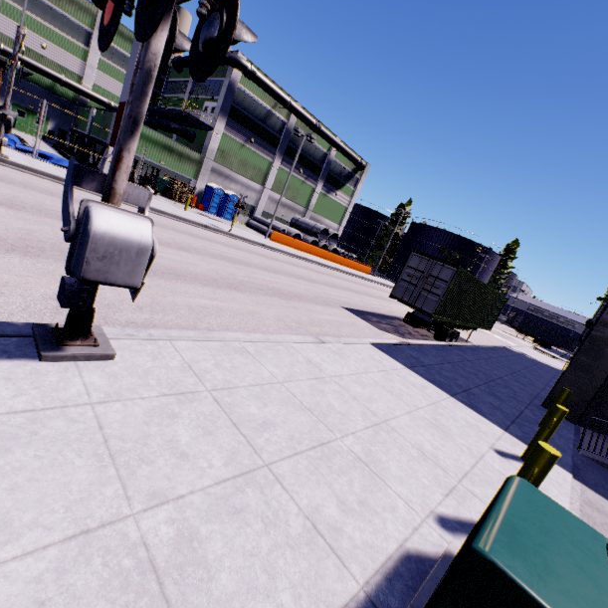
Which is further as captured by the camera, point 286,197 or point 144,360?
point 286,197

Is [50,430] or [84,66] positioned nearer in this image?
[50,430]

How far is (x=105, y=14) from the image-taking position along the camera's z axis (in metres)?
3.20

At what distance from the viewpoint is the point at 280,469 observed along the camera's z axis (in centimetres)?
319

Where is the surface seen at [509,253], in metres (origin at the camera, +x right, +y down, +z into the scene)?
(44.43, -10.97, 68.20)

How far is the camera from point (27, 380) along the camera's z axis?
298 cm

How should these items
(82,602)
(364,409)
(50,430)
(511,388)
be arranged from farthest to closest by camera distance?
(511,388) → (364,409) → (50,430) → (82,602)

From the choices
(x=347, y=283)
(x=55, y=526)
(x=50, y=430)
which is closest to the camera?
(x=55, y=526)

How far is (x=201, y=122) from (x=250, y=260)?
72.9 ft

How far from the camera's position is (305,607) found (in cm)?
210

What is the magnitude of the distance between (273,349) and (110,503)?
3851mm

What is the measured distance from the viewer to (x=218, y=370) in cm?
449

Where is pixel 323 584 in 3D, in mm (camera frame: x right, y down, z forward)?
(145, 2032, 2290)

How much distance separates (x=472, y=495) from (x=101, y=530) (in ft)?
13.7

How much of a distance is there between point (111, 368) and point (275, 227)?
3377 cm

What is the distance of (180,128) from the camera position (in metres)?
33.4

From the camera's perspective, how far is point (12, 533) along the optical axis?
1.87 m

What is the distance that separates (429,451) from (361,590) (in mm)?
2775

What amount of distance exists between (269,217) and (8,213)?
34233 mm

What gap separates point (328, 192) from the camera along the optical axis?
45832mm

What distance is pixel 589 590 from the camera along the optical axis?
1.74m

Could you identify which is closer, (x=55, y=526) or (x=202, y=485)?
(x=55, y=526)

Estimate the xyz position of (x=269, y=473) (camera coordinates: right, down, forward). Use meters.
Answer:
(-0.34, 1.64, 3.08)
